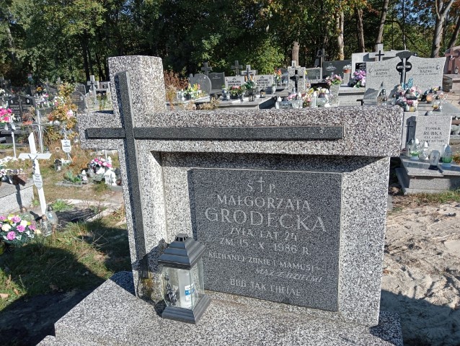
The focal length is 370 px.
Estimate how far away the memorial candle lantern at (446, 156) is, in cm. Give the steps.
Opposite edges: (447, 144), (447, 167)
Actual span: about 23.3 cm
Apparent span = 167 - 144 = 23 px
Depth = focal length * actual span / apparent span = 370 * 23.3 / 23 = 374.8 cm
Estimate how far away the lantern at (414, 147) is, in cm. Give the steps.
Opposite edges: (416, 138), (413, 159)
Actual span: about 24.0 cm
Apparent span = sqrt((416 - 413)^2 + (159 - 138)^2) = 21 px
Depth = focal length * actual span / apparent span = 370 * 24.0 / 21 = 422.9 cm
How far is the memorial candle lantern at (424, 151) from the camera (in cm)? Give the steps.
Opposite edges: (426, 141), (423, 160)
Actual span: about 23.3 cm
Apparent span = sqrt((426 - 423)^2 + (160 - 141)^2) = 19 px
Depth = focal length * actual span / apparent span = 370 * 23.3 / 19 = 453.7 cm
